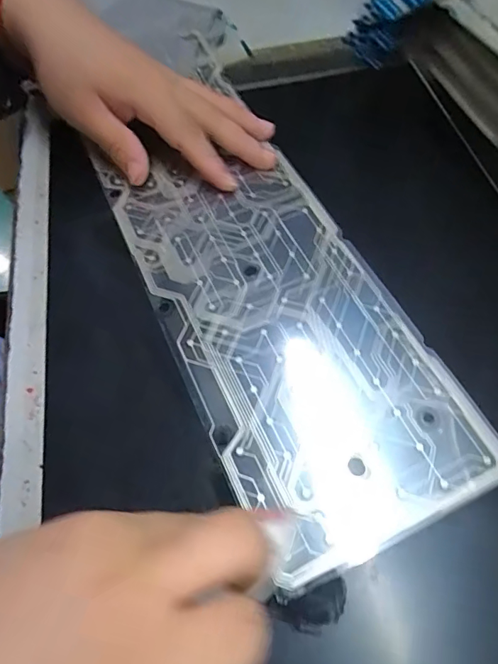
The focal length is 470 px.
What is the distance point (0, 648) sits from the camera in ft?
0.42

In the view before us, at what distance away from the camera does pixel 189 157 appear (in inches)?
12.16

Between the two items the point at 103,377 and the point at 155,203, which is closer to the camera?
the point at 103,377

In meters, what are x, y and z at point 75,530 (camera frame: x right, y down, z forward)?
(-0.055, 0.064, 0.153)

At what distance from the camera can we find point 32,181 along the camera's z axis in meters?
0.34

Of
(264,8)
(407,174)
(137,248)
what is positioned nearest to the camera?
(137,248)

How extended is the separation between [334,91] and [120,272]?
235 millimetres

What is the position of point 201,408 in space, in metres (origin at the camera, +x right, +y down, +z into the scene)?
(-0.023, 0.038, 0.233)

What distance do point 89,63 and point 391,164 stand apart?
0.22m

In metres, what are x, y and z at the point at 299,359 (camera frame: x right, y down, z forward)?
(0.027, 0.014, 0.244)

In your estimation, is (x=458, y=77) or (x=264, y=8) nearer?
(x=458, y=77)

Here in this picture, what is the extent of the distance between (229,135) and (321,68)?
0.449 ft

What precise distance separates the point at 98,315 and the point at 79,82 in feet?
0.49

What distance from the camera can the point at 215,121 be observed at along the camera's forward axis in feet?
1.05

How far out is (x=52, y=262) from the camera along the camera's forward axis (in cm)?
29.6

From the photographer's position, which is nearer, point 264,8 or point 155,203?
point 155,203

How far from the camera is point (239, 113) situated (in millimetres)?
333

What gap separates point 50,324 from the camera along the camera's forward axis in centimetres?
26.8

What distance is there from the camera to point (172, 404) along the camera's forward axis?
23.1cm

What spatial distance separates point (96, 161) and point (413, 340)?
0.812ft

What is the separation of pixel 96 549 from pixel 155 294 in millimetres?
155

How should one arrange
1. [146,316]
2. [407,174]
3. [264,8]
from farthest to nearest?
1. [264,8]
2. [407,174]
3. [146,316]

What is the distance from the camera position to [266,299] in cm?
26.6
